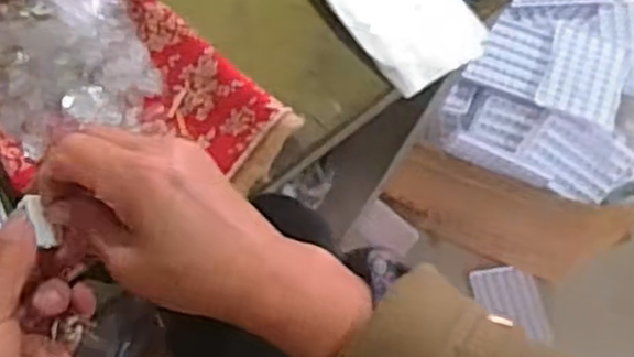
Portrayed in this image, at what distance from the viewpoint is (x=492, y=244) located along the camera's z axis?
1.240 metres

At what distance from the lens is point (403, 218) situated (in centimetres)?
118.5

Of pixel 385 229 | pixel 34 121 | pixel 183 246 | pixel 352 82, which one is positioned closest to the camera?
pixel 183 246

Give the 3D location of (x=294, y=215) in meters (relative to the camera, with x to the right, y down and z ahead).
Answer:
(-0.017, 0.027, 0.594)

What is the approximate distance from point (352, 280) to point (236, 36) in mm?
255

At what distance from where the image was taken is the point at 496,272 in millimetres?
1270

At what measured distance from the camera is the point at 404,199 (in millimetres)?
1186

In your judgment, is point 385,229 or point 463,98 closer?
point 463,98

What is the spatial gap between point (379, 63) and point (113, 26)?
18.1 centimetres

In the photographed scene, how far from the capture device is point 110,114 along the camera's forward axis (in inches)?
20.42

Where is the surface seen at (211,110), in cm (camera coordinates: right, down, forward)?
(-6.9, -4.4, 53.1)

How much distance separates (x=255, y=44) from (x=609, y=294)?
859 mm

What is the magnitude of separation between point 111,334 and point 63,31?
1.023ft

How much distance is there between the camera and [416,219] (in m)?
1.203

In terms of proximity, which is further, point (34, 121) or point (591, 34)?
point (591, 34)

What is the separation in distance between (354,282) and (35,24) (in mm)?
281

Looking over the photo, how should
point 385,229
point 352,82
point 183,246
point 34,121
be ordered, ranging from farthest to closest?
point 385,229, point 352,82, point 34,121, point 183,246

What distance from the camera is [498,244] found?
124.0 cm

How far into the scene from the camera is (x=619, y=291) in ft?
4.119

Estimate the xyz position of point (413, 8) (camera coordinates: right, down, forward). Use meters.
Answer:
(0.064, -0.117, 0.588)

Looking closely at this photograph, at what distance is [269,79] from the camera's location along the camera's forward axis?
0.569 metres

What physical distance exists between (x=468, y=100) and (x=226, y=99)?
553 millimetres

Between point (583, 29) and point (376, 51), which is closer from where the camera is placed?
point (376, 51)
